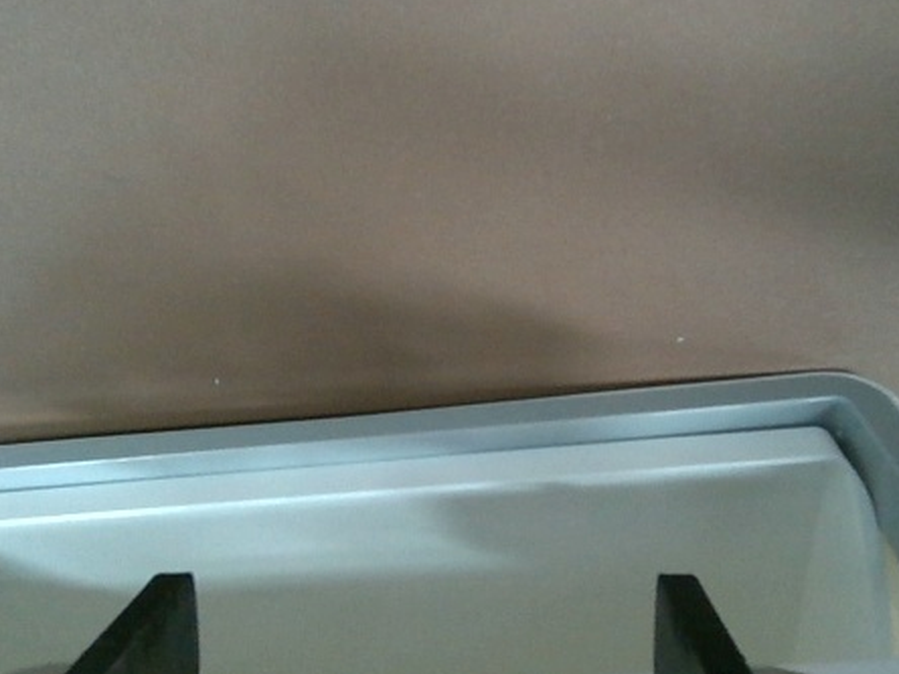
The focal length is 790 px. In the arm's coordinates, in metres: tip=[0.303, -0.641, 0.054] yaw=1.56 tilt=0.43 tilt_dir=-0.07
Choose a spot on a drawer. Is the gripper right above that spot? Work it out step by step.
Drawer: at (430, 434)
Going straight down, the gripper lands at: (426, 621)
Gap right in the picture ≈ -0.002 m
Gap up in the picture ≈ 0.012 m
Picture right, in the arm's axes = (cos(yaw), sin(yaw)) = (cos(1.56), sin(1.56)) = (0.011, 1.000)
Picture up, in the arm's axes = (-sin(yaw), cos(yaw)) = (-1.000, 0.011)
Move = gap right × picture right + gap up × picture up = -0.002 × (0.011, 1.000) + 0.012 × (-1.000, 0.011) = (-0.012, -0.002) m
Target = tip + move = (0.303, -0.641) + (-0.012, -0.002) = (0.291, -0.643) m
Length of the move = √((-0.012)² + (-0.002)²) = 0.012 m
Lined up (within 0.02 m)? 0.012 < 0.02, so yes
